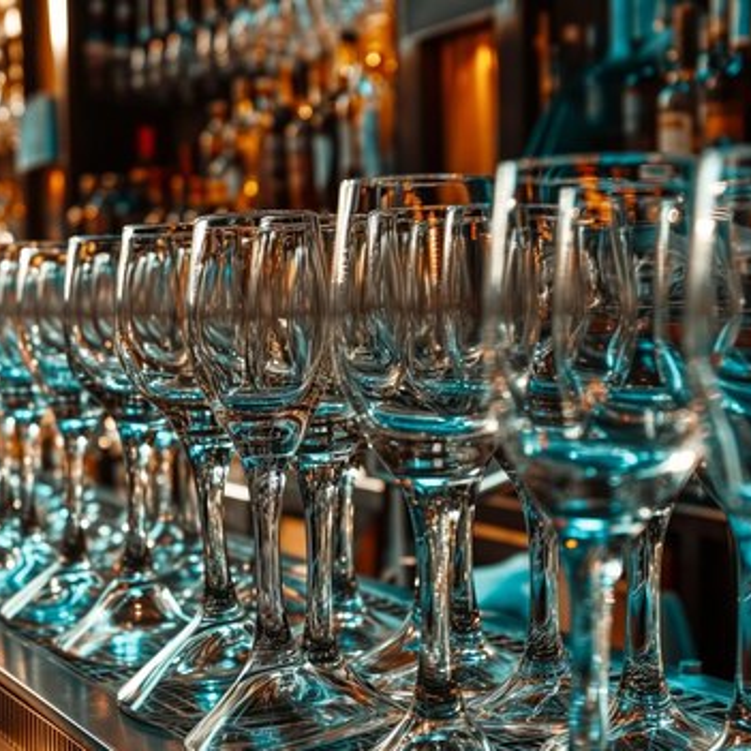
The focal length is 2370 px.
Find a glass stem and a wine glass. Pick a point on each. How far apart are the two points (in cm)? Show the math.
Glass stem: pixel (437, 598), depth ≈ 80.8 cm
Wine glass: pixel (463, 600), depth ≈ 93.1 cm
Difference across the image ≈ 2.3 cm
Depth difference = 93.1 - 80.8 = 12.3 cm
Total distance = sqrt(difference across the image^2 + depth difference^2) = sqrt(2.3^2 + 12.3^2) = 12.5 cm
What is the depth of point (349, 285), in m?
0.805
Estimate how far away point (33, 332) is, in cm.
109.0
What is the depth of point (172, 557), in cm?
112.5
